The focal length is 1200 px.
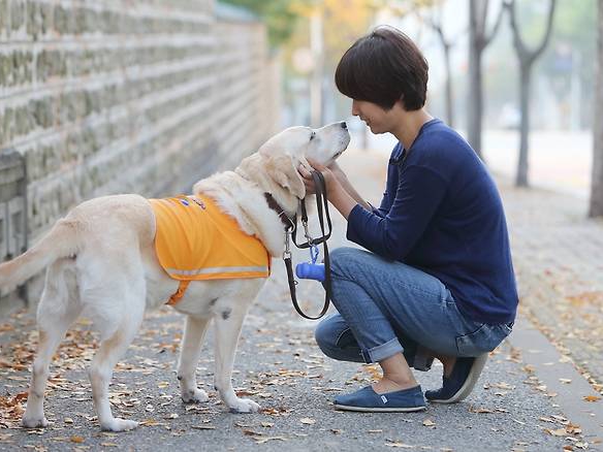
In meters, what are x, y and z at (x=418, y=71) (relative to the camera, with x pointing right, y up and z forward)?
(0.51, 0.67, 5.20)

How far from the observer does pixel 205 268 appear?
16.9ft

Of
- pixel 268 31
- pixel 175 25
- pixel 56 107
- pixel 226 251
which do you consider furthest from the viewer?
pixel 268 31

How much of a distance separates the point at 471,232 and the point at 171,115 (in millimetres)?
11799

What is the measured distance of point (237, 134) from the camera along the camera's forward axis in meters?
29.3

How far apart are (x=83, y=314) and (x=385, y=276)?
4.37 feet

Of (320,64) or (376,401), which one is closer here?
(376,401)

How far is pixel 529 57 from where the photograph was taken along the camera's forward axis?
21300mm

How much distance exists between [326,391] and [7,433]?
1.65 meters

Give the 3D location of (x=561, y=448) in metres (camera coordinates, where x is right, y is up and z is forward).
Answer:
(1.07, -0.92, 4.94)

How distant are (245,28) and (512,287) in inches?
1139

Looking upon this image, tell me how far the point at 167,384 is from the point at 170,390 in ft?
0.49

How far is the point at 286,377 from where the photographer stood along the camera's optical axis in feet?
20.5

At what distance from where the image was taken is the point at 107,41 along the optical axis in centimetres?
1172

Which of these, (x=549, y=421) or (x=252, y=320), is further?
(x=252, y=320)

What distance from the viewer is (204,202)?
531 centimetres

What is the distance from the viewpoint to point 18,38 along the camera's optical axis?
27.0 ft

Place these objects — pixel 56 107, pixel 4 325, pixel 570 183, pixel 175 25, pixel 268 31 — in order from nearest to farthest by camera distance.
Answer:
pixel 4 325 → pixel 56 107 → pixel 175 25 → pixel 570 183 → pixel 268 31

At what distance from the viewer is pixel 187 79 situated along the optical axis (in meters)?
18.9

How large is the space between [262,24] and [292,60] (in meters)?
27.4

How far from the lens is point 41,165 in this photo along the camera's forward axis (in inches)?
347

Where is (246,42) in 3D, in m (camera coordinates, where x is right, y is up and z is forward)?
(-1.58, 5.23, 34.19)

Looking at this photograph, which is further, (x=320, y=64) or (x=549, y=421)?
(x=320, y=64)
